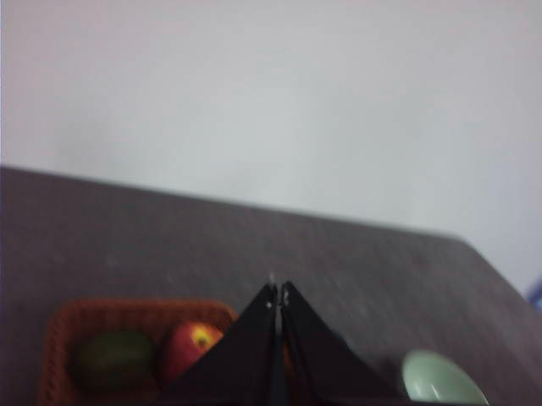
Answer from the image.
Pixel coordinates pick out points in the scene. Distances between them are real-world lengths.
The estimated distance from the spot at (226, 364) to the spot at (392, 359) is 60.1 cm.
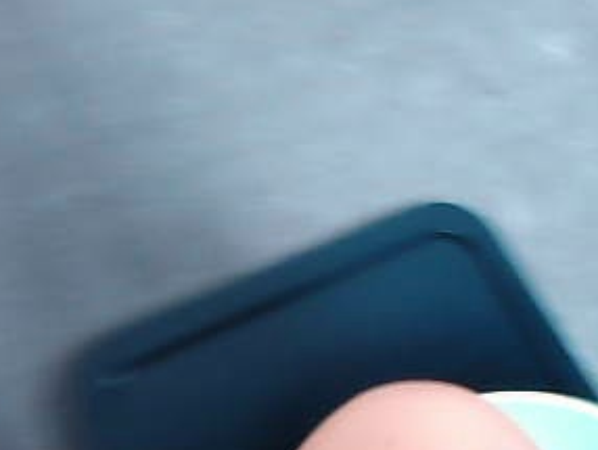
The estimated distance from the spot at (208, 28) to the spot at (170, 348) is 14.5 cm.
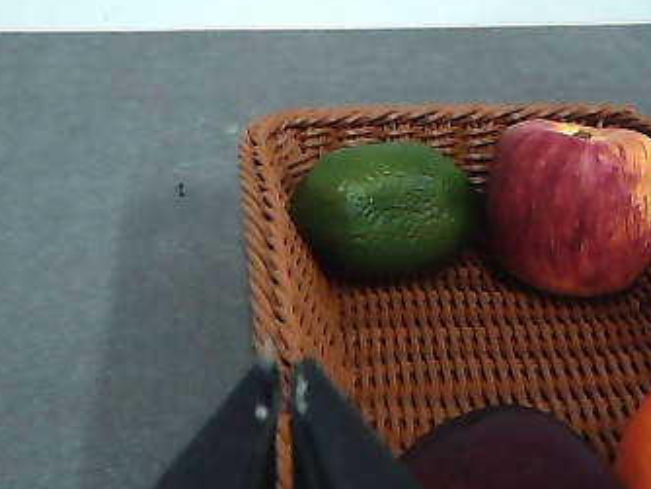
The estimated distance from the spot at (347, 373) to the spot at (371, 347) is 2.1 cm.
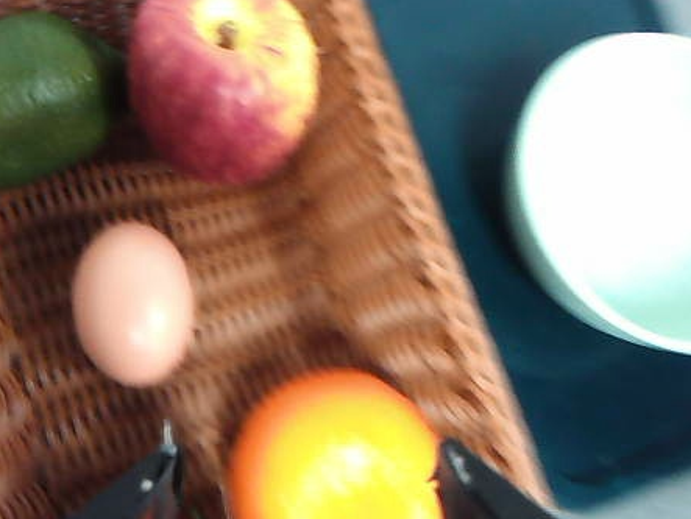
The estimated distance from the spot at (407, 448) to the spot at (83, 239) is 15.5 cm.
